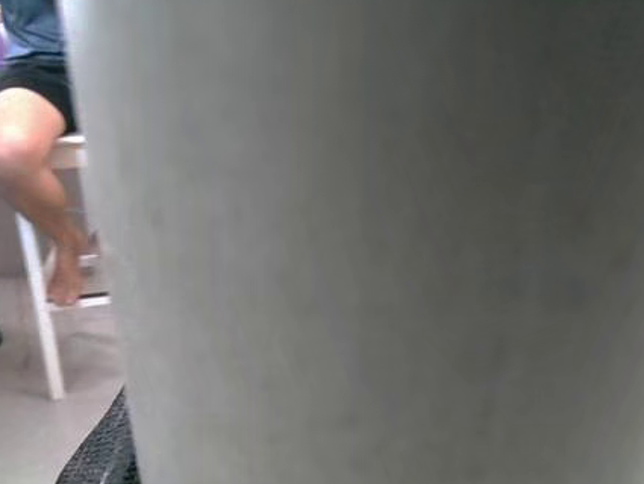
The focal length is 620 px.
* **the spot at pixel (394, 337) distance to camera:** 46 millimetres
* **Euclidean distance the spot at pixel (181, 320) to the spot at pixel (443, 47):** 29 millimetres
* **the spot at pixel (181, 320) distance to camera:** 50 millimetres
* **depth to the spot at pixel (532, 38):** 39 millimetres
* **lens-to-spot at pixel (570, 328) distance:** 46 millimetres
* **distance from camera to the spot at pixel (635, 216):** 44 millimetres
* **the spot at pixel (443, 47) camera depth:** 39 millimetres
